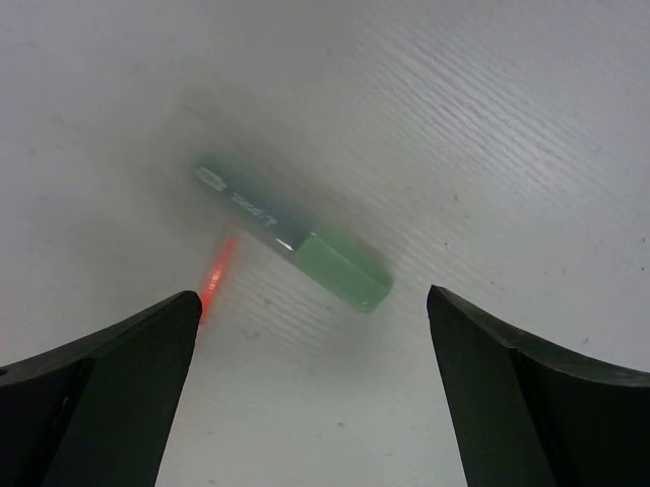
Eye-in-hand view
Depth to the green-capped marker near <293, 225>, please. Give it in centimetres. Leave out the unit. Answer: 17.7
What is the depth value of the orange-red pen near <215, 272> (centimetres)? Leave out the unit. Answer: 19.2
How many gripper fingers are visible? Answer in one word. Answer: Two
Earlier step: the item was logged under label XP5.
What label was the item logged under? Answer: XP5
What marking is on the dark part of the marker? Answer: It has pale, blurry lettering along it.
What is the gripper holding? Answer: The gripper isn't holding anything; its fingers are open and empty.
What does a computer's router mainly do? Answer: Directs data between networks
